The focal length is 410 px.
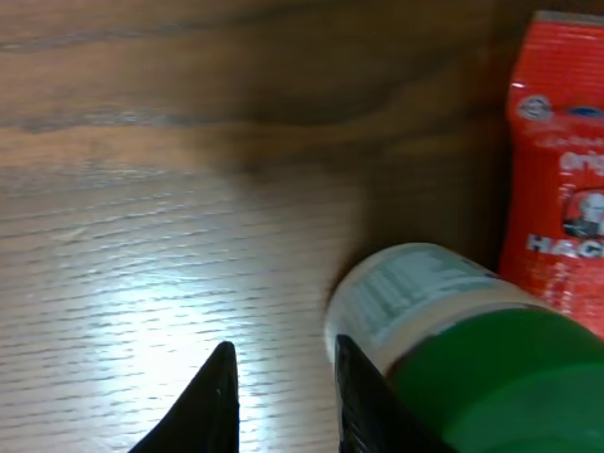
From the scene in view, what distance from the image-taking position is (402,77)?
0.145 m

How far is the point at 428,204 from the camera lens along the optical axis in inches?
6.19

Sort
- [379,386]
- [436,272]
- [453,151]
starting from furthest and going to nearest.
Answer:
[453,151], [436,272], [379,386]

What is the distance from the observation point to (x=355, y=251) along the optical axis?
0.517 feet

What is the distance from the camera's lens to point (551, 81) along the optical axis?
13.5 centimetres

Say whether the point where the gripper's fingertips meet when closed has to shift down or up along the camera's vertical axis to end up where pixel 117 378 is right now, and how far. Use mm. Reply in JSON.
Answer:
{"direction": "down", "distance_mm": 26}

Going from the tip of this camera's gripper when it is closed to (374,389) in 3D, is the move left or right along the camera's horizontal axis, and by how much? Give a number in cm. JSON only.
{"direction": "right", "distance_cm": 1.8}

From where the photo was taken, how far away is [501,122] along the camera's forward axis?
154 mm

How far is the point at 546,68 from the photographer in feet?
0.440

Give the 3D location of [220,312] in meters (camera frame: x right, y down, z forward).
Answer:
(-0.032, 0.033, 0.156)

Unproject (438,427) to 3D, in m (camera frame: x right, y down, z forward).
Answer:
(0.027, 0.039, 0.081)

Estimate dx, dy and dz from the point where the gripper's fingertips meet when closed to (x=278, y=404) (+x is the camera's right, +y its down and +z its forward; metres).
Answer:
(-0.004, 0.039, 0.074)

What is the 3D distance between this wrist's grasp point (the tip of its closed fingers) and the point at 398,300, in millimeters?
45

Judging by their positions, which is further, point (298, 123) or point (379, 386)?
point (298, 123)

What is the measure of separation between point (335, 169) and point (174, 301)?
0.078 m

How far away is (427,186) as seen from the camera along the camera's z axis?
0.156 m

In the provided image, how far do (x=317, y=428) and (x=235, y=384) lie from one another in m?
0.101

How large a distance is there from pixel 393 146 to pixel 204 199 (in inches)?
2.80

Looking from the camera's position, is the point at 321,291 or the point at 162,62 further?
the point at 321,291

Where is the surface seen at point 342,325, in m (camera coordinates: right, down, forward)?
(0.014, 0.034, 0.140)

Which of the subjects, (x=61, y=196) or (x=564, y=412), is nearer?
(x=564, y=412)

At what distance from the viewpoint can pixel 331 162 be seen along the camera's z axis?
0.489 ft

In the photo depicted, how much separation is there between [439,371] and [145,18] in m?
0.135

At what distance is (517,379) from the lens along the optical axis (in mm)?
81

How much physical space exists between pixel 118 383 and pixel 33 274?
5.3cm

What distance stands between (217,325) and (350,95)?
0.099 metres

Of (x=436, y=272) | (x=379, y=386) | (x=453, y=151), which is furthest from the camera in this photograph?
(x=453, y=151)
